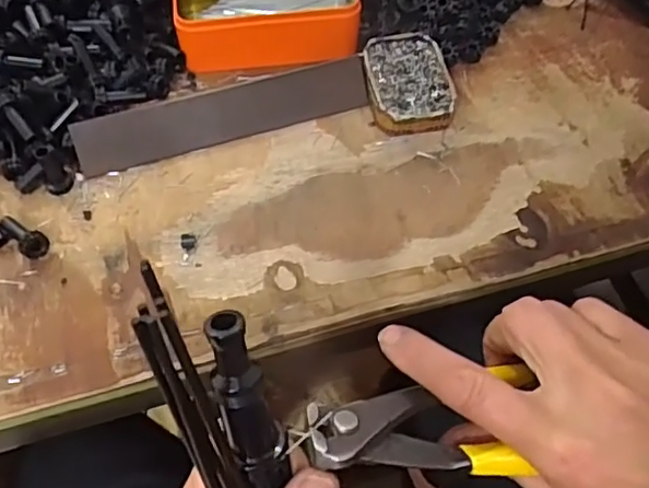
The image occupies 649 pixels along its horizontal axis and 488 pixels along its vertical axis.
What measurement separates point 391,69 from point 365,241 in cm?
14.8

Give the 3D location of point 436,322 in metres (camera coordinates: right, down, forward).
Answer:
(0.079, 0.055, 0.443)

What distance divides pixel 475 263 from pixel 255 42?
247mm

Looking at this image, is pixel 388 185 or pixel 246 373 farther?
pixel 388 185

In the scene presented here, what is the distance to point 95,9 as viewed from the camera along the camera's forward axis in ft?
1.70

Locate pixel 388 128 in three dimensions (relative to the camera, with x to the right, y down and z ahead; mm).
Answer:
(47, -85, 464)

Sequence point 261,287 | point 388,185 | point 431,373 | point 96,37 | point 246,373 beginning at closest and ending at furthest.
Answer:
1. point 246,373
2. point 431,373
3. point 261,287
4. point 388,185
5. point 96,37

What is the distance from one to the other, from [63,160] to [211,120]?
0.11 m

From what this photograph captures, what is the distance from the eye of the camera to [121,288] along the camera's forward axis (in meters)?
0.41

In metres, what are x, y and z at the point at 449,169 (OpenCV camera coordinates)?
(0.091, -0.054, 0.457)

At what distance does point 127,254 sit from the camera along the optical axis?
0.42 meters

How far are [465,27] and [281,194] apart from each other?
0.690 feet

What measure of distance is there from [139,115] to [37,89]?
78mm

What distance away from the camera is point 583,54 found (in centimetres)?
51.4

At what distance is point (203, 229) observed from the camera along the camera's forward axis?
0.43 metres

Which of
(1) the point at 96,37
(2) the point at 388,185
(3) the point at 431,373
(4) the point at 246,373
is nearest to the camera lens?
(4) the point at 246,373

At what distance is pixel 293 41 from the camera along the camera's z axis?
0.50 m

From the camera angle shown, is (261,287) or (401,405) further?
(261,287)

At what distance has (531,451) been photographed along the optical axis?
0.23 meters

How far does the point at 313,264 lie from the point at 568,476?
0.23m

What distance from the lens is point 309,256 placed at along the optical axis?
421 millimetres

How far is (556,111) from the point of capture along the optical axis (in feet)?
1.59

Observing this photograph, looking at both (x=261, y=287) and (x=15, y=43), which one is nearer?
(x=261, y=287)
